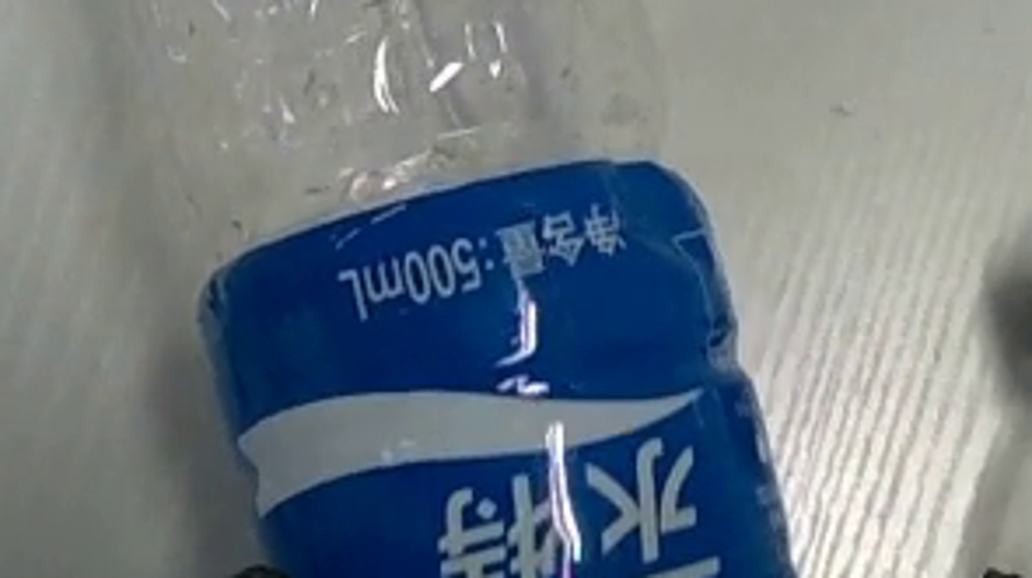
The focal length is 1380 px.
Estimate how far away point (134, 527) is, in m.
0.19
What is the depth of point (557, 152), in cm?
20.9
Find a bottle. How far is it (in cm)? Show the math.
Location: (467, 313)
Opposite edges: (227, 404), (717, 273)
Size in pixels = √((717 - 227)² + (404 - 273)²) = 507 px
Physical size ≈ 5.8 cm
Depth = focal length · physical size / size in pixels = 1380 · 5.8 / 507 = 15.8 cm
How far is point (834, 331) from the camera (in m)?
0.21
